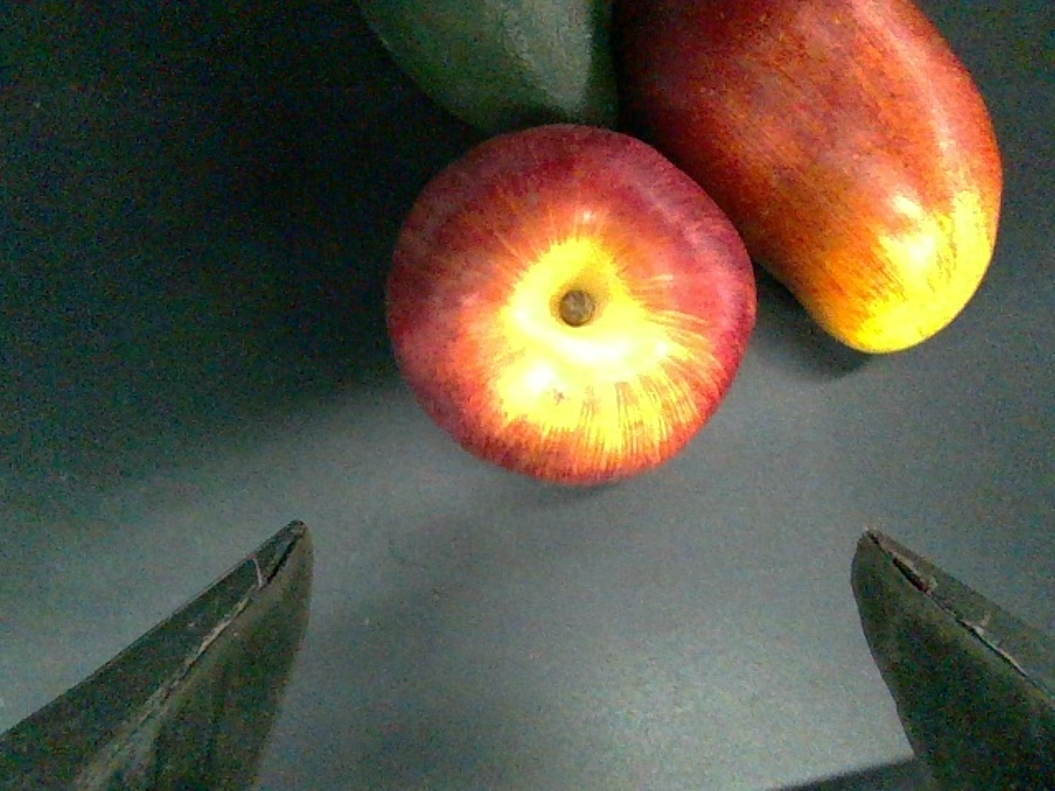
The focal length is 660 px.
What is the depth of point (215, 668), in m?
0.07
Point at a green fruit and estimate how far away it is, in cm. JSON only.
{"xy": [497, 50], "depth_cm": 15.5}
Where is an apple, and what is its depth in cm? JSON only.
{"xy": [572, 304], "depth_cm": 13.1}
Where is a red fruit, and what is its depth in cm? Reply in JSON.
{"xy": [825, 149], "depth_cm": 14.3}
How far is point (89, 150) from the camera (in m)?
0.19
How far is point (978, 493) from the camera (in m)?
0.19
